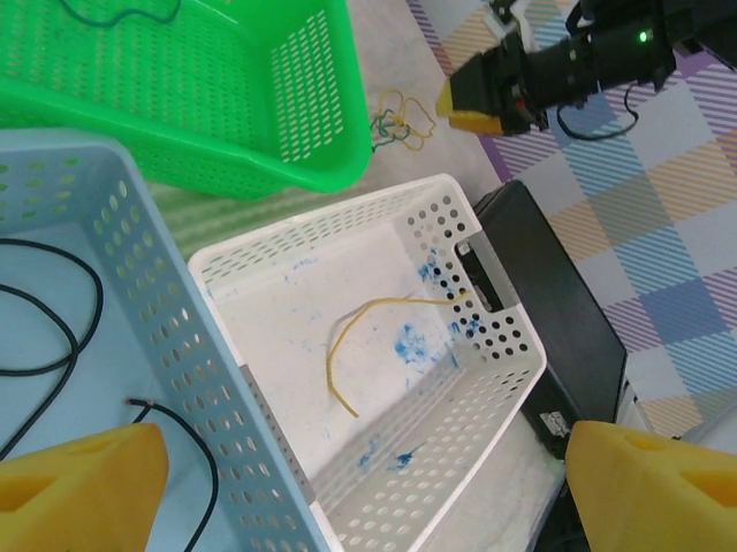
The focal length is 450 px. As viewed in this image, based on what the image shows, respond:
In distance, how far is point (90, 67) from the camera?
0.32m

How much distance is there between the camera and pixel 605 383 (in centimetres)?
54.3

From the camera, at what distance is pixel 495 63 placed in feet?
1.43

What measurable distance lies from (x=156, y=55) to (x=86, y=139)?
185mm

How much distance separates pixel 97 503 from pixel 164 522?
221mm

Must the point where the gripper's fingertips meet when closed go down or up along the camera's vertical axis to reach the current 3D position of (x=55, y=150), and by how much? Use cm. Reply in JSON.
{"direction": "up", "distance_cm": 9.4}

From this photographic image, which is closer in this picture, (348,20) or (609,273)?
(348,20)

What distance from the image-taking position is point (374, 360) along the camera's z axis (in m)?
0.40

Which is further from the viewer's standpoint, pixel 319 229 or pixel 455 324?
pixel 455 324

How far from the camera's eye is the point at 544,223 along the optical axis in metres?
0.59

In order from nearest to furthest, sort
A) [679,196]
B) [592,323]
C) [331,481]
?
[331,481], [592,323], [679,196]

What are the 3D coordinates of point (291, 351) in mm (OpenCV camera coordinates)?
(-54, 57, 348)

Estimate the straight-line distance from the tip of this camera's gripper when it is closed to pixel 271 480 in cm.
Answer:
16.2

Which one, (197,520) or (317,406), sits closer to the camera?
(197,520)

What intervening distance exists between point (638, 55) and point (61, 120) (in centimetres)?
42.3

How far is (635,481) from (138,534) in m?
0.09

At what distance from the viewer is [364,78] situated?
550 mm

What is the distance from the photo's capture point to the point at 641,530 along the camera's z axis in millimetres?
71

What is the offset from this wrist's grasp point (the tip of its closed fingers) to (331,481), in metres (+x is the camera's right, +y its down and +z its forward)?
(-0.024, 0.115, 0.240)

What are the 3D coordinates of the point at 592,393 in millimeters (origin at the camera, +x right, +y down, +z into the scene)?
(263, 133, 512)

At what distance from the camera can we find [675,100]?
1.990 ft

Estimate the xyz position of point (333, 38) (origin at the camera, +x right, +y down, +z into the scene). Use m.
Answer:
(-0.024, -0.200, 0.376)

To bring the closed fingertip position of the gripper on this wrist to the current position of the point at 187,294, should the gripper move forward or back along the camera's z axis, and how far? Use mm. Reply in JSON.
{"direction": "forward", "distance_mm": 134}

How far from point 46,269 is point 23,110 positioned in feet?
0.32

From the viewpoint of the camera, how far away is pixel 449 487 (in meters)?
0.30

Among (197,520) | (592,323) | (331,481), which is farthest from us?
(592,323)

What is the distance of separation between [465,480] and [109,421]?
228 mm
